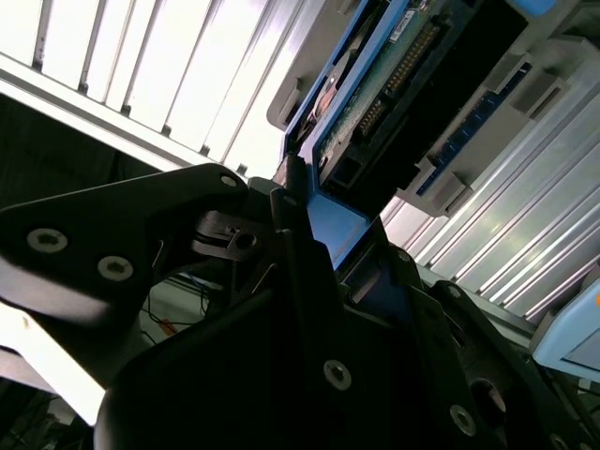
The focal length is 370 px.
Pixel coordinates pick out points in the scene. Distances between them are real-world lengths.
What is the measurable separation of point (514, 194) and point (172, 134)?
344 millimetres

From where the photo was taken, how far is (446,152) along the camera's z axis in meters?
0.332

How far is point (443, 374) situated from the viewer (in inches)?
3.06

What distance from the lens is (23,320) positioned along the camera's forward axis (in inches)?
2.60

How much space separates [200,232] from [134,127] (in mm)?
290

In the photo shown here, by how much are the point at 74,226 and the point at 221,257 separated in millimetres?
42

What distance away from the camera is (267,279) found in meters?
0.093

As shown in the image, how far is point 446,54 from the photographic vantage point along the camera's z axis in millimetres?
112

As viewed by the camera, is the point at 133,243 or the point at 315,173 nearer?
the point at 133,243

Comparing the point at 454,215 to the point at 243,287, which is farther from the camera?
the point at 454,215

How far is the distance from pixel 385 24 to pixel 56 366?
0.145 metres

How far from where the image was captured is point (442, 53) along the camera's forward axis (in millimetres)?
113

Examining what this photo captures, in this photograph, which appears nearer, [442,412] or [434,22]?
[442,412]

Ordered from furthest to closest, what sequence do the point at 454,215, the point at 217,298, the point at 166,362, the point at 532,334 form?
the point at 217,298 > the point at 532,334 > the point at 454,215 > the point at 166,362

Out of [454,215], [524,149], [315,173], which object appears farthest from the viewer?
[454,215]

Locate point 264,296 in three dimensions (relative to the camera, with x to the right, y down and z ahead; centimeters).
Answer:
(-0.8, 1.7, 8.3)

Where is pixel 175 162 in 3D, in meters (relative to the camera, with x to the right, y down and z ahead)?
(-0.121, -0.059, 0.365)

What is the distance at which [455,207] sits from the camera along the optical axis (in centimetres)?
35.2

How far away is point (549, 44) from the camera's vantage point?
0.295 m

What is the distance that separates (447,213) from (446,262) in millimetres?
91

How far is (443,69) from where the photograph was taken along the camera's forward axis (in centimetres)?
11.4

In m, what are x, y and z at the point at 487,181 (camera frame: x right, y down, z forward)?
(0.188, -0.041, 0.368)

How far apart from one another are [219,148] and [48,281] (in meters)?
0.308
